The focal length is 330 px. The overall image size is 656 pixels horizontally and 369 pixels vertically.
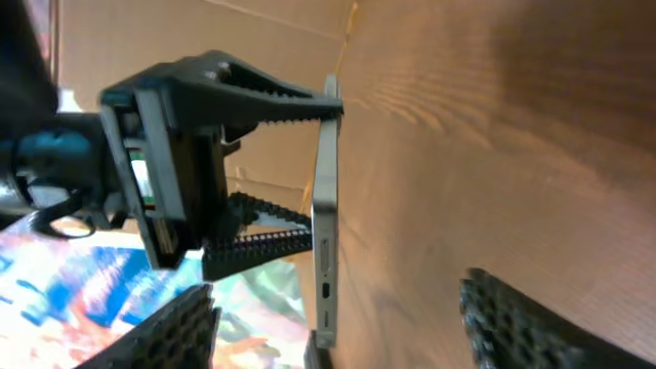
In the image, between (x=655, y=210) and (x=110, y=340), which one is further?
(x=110, y=340)

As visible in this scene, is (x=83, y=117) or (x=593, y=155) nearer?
(x=83, y=117)

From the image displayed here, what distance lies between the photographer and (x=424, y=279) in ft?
1.05

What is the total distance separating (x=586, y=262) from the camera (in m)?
0.18

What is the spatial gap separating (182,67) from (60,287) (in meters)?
1.05

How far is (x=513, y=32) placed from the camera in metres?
0.27

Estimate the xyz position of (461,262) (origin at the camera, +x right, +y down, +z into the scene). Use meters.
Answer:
(0.114, 0.067, 0.277)

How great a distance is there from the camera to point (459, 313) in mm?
80

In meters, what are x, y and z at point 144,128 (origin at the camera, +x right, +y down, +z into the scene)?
(-0.073, -0.022, 0.133)

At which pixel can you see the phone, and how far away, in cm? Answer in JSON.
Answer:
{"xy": [325, 236], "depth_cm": 11.3}

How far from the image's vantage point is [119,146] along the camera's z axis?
0.14 meters

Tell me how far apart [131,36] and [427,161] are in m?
0.70

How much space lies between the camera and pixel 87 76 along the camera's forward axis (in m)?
0.72

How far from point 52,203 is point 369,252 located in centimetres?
36.2

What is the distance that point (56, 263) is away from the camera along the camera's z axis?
0.88 metres

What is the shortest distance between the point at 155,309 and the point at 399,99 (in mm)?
884

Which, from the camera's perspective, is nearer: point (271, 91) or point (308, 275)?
point (271, 91)

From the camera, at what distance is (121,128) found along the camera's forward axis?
134mm
